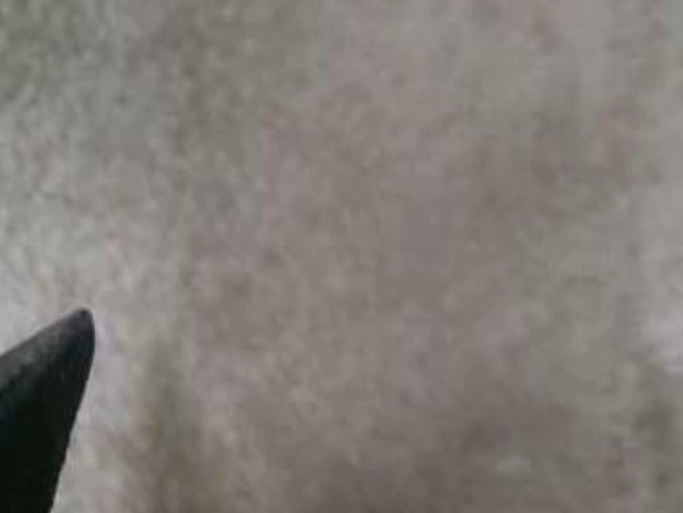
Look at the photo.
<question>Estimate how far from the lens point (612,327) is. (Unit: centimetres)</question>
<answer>14.9 centimetres</answer>
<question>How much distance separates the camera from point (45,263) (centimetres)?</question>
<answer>13.7 centimetres</answer>
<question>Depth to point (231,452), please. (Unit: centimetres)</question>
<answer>13.6 centimetres</answer>
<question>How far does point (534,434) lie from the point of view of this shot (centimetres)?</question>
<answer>14.5 centimetres</answer>
